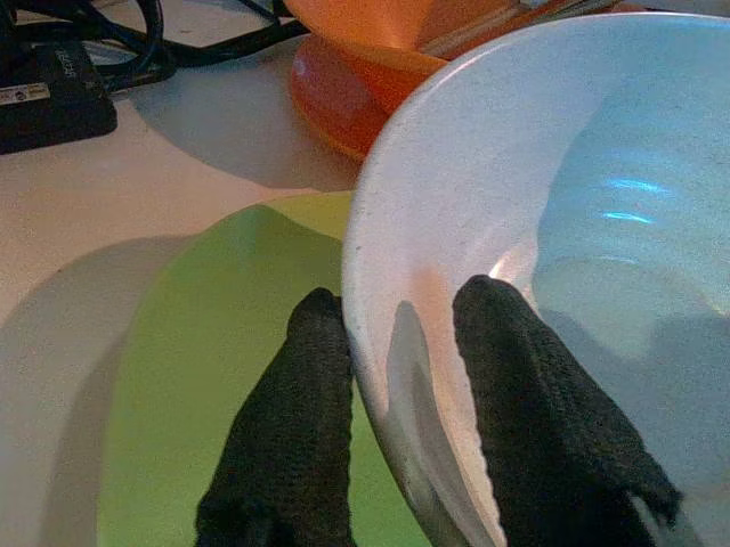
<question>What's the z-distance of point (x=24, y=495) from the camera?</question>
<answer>125 mm</answer>
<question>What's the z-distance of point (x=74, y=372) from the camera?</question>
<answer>148 mm</answer>
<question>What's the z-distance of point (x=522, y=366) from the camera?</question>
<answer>71 mm</answer>
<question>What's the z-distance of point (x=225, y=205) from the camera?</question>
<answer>204 mm</answer>
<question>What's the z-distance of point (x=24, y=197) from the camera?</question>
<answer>200 mm</answer>
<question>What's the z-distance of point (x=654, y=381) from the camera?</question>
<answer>132 mm</answer>
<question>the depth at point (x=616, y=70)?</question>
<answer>132 mm</answer>
